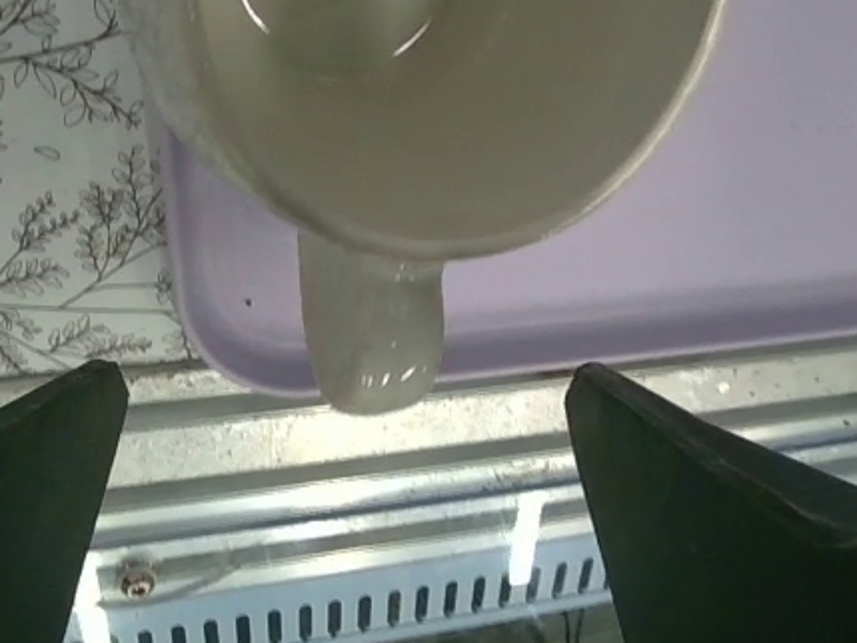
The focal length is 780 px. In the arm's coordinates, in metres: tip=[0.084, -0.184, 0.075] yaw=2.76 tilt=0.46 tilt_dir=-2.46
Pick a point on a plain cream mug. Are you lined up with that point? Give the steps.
Plain cream mug: at (422, 14)
Where the gripper would land: (342, 381)
Gap right in the picture ≈ 0.033 m
Gap up in the picture ≈ 0.058 m
Picture right, in the arm's axes = (cos(yaw), sin(yaw)) = (cos(2.76), sin(2.76)) = (-0.928, 0.372)
Picture up, in the arm's axes = (-sin(yaw), cos(yaw)) = (-0.372, -0.928)
Move = gap right × picture right + gap up × picture up = 0.033 × (-0.928, 0.372) + 0.058 × (-0.372, -0.928) = (-0.052, -0.042) m
New position = tip + move = (0.084, -0.184) + (-0.052, -0.042) = (0.032, -0.226) m
Length of the move = √((-0.052)² + (-0.042)²) = 0.067 m
Lined up (within 0.02 m)? 0.067 ≥ 0.02, so no
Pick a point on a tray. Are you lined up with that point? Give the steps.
Tray: at (818, 202)
Where the gripper would land: (342, 381)
Gap right in the picture ≈ 0.165 m
Gap up in the picture ≈ -0.001 m
Picture right, in the arm's axes = (cos(yaw), sin(yaw)) = (cos(2.76), sin(2.76)) = (-0.928, 0.372)
Picture up, in the arm's axes = (-sin(yaw), cos(yaw)) = (-0.372, -0.928)
Move = gap right × picture right + gap up × picture up = 0.165 × (-0.928, 0.372) + (-0.001) × (-0.372, -0.928) = (-0.153, 0.062) m
New position = tip + move = (0.084, -0.184) + (-0.153, 0.062) = (-0.069, -0.122) m
Length of the move = √((-0.153)² + 0.062²) = 0.165 m
Lined up (within 0.02 m)? 0.165 ≥ 0.02, so no
